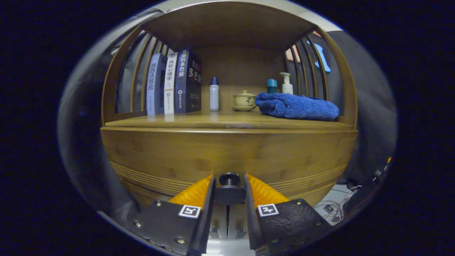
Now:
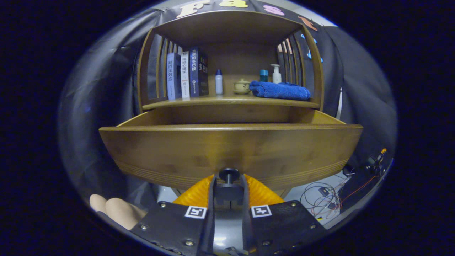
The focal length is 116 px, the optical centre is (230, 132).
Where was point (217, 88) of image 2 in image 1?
[212, 102]
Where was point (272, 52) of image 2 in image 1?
[280, 59]
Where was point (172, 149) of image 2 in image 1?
moved
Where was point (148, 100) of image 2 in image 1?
[115, 115]
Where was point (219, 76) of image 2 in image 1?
[215, 87]
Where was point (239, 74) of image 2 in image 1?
[240, 85]
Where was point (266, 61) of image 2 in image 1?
[272, 70]
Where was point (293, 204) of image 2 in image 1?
on the gripper
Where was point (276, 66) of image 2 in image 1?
[286, 75]
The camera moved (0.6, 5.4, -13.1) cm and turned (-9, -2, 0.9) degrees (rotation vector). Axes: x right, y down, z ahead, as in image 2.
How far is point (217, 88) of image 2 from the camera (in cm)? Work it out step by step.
In image 1: (212, 102)
Lens distortion: too large to triangulate
Depth by eye ≈ 48.4 cm
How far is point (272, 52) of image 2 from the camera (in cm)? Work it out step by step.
In image 1: (280, 59)
Lens distortion: too large to triangulate
Depth by eye ≈ 46.8 cm
